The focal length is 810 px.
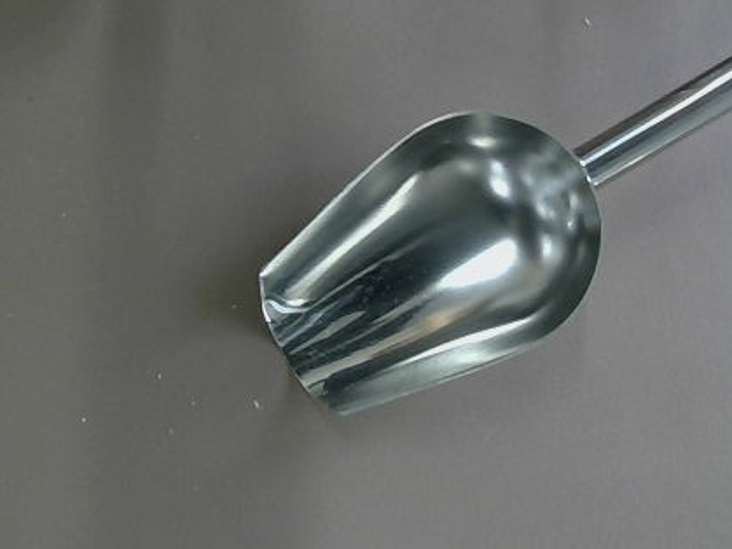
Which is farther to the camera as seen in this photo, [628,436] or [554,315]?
[628,436]

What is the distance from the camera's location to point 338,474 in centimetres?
35.3

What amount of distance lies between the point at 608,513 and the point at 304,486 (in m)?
0.13

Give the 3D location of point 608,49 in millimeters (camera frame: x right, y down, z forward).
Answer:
(110, -102, 357)

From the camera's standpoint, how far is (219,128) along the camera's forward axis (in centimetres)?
36.6

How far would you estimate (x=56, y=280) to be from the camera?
366 millimetres

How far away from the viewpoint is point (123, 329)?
36.3 cm

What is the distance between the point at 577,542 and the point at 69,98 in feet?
0.98

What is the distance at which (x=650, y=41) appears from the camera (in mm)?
356

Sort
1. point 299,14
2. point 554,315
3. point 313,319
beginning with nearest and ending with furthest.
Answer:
point 554,315, point 313,319, point 299,14

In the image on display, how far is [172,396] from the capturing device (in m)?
0.36

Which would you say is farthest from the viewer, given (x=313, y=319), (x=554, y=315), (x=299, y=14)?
(x=299, y=14)

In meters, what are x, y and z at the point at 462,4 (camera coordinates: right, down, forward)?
(0.044, -0.123, 0.363)

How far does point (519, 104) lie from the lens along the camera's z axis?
1.177ft

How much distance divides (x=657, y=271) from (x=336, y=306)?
0.14m

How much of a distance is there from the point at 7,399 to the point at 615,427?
265mm

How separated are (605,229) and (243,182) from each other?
0.533 ft

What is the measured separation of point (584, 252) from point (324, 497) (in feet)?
0.50

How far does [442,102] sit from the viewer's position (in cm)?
36.1

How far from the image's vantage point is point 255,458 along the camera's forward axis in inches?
13.99

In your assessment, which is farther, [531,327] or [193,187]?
[193,187]

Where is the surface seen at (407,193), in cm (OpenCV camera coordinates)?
(1.7, -3.4, 33.2)
